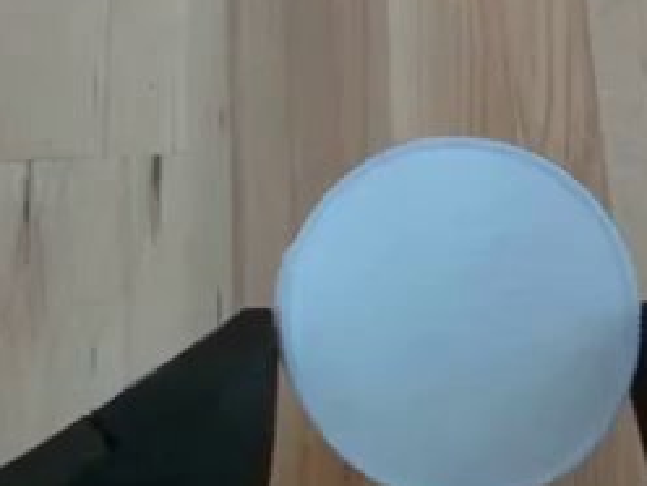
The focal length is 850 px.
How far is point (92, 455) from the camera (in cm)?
6.7
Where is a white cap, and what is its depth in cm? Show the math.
Position in the image: (455, 278)
Opposite edges: (280, 321), (637, 321)
Size in the image = 637 − 280 = 357 px
Actual size ≈ 4.4 cm
Depth = focal length × actual size ÷ size in the image = 850 × 4.4 ÷ 357 = 10.5 cm
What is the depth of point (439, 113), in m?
0.180
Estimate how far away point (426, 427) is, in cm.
10.1
